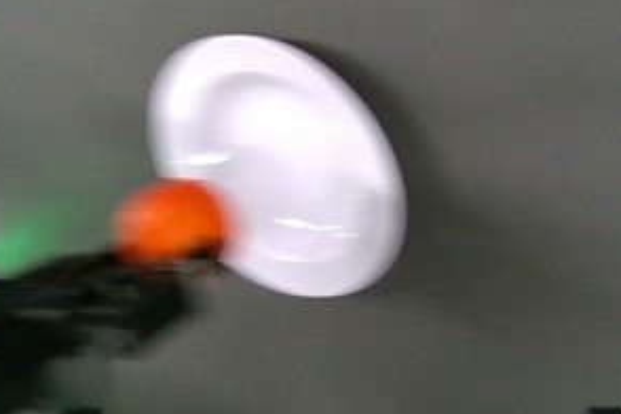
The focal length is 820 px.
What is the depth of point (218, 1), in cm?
62.1
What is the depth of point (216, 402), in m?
0.859
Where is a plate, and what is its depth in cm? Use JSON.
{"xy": [300, 178], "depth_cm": 63.4}
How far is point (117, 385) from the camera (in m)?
0.953
